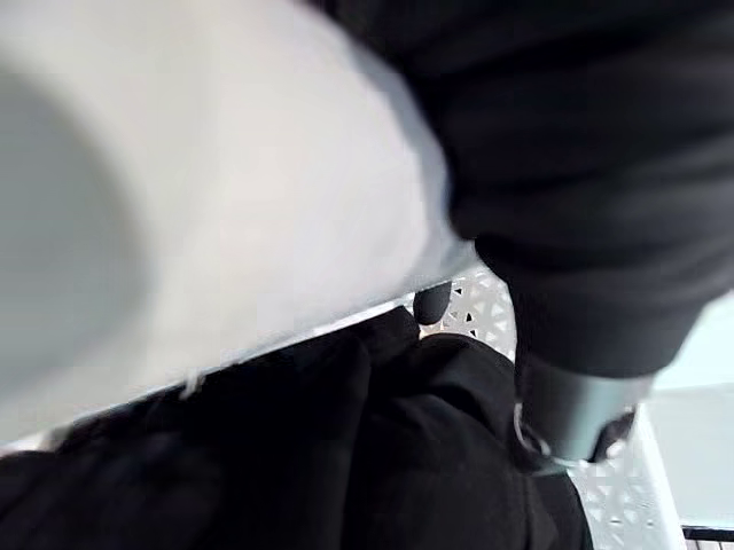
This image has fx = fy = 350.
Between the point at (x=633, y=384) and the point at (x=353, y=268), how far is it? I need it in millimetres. 57 mm.
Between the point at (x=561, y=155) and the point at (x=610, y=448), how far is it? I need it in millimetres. 66 mm.
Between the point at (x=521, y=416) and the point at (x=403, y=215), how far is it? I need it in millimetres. 56 mm.
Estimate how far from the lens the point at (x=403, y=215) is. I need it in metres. 0.063 m.
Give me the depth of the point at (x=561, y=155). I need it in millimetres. 47 mm.
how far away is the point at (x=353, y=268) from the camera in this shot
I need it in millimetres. 64 mm.
